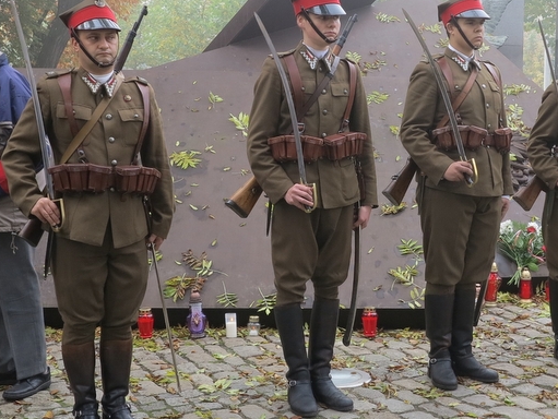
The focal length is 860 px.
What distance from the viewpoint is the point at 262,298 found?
6.06 metres

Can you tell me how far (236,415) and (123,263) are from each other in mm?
1003

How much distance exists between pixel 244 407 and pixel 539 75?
2043 inches

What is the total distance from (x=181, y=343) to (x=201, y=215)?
1232 millimetres

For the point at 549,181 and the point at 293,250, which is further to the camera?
the point at 549,181

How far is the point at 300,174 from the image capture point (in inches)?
167

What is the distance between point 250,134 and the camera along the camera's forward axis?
439cm

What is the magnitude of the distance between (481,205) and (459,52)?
0.87m

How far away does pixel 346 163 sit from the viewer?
14.6 feet

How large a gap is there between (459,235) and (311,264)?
0.91 metres

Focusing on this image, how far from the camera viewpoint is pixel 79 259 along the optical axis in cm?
390

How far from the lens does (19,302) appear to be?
4.75m

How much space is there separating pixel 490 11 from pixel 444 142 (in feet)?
34.5

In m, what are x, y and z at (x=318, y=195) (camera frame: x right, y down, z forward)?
(0.20, -0.07, 4.33)

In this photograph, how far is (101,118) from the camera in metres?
3.90

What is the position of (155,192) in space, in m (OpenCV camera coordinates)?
(-0.58, -0.08, 4.09)

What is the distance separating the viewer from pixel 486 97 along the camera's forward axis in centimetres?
476

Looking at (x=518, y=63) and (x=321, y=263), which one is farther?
(x=518, y=63)

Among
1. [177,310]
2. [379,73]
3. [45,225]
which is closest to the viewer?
[45,225]

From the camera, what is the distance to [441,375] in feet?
15.5

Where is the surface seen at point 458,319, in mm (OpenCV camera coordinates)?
(1027, 629, 4878)

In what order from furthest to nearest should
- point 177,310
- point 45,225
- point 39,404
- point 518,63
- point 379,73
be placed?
point 518,63 > point 379,73 > point 177,310 > point 39,404 > point 45,225
